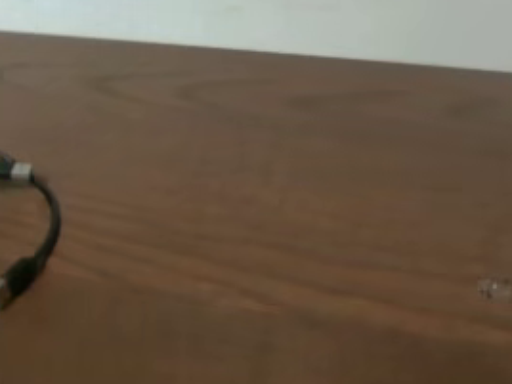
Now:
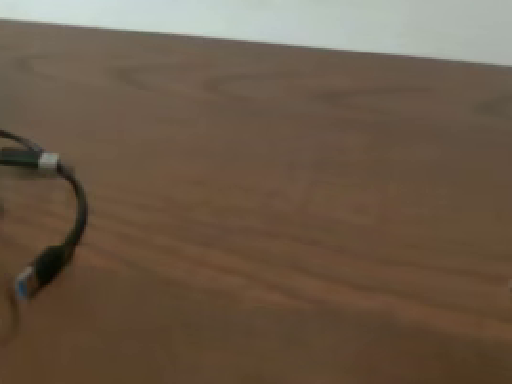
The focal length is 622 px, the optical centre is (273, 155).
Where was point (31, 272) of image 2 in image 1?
[2, 284]
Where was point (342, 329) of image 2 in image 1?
[317, 334]
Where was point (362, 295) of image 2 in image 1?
[336, 299]
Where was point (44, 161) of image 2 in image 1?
[17, 172]
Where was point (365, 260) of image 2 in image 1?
[339, 265]
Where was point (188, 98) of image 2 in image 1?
[162, 106]
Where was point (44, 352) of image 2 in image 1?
[17, 364]
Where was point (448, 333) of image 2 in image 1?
[420, 335]
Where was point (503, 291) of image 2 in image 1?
[475, 292]
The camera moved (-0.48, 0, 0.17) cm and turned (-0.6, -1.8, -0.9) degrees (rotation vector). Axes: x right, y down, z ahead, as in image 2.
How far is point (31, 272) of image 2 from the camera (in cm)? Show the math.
In image 1: (2, 284)
Lens distortion: small
With the camera's turn undone = (2, 284) rotated by (0.6, 1.8, 0.9) degrees = (24, 272)
Shift in x = 24 - 31 = -7 px, too small to triangulate
Depth ~ 34.4 cm
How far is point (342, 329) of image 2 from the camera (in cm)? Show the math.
In image 1: (317, 334)
Lens distortion: small
With the camera's turn undone = (317, 334) rotated by (0.6, 1.8, 0.9) degrees = (334, 328)
Shift in x = 334 - 342 = -8 px, too small to triangulate
Depth ~ 31.5 cm
